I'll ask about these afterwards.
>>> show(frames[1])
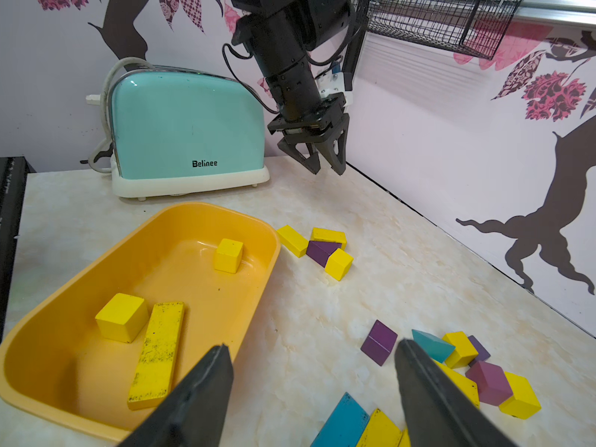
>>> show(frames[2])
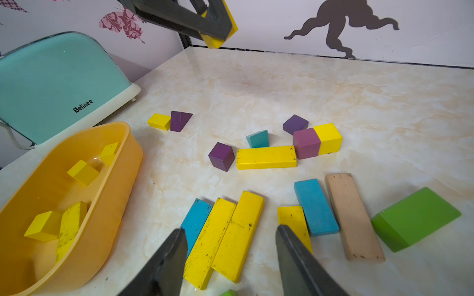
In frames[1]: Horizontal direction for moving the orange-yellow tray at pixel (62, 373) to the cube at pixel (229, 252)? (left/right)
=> right
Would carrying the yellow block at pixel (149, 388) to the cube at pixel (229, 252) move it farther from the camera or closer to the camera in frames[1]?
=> farther
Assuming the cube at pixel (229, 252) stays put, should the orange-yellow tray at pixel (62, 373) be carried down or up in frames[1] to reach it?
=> up
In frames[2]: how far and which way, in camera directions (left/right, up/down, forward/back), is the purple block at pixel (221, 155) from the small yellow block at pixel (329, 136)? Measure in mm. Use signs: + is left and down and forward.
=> 157, 27, 20
